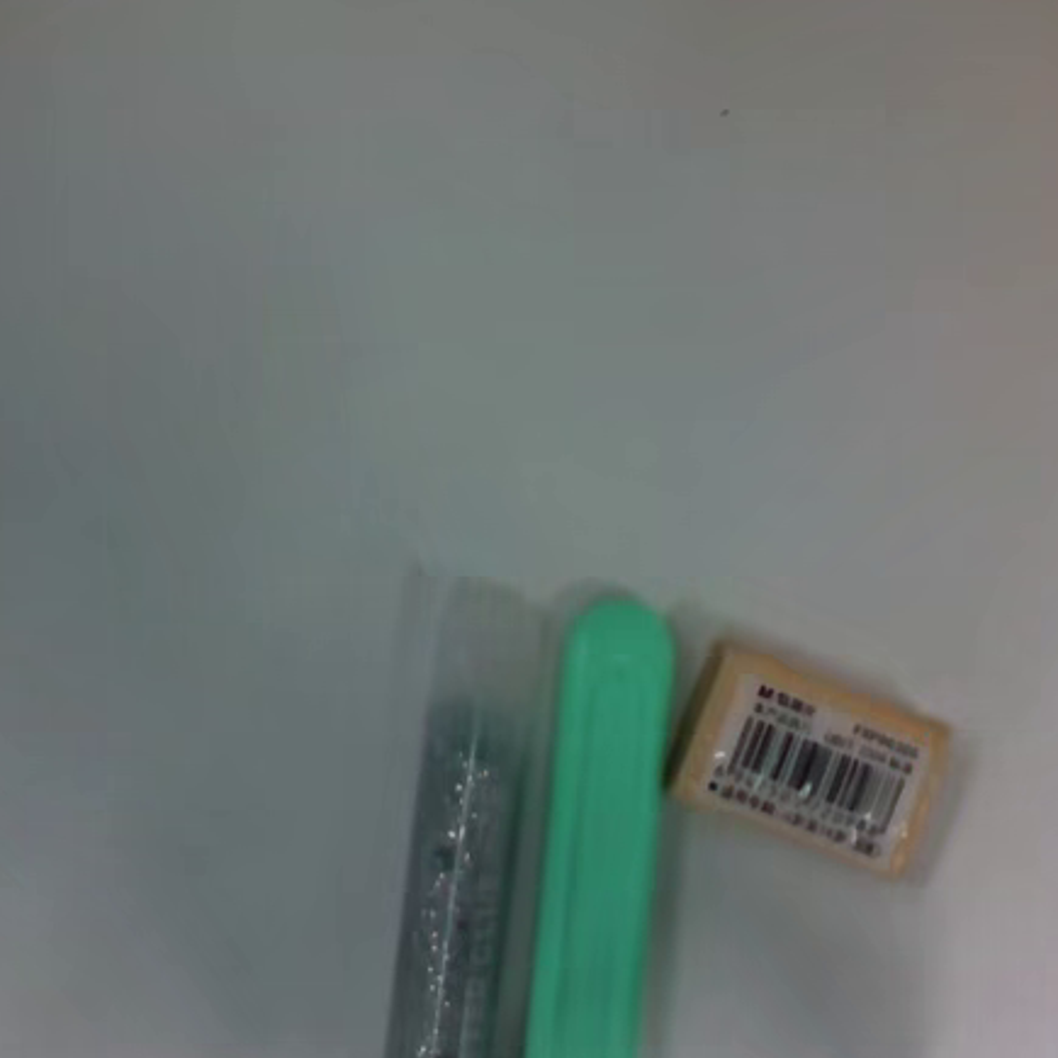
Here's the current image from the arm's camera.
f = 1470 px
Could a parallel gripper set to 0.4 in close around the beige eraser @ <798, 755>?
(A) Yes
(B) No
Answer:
(B)
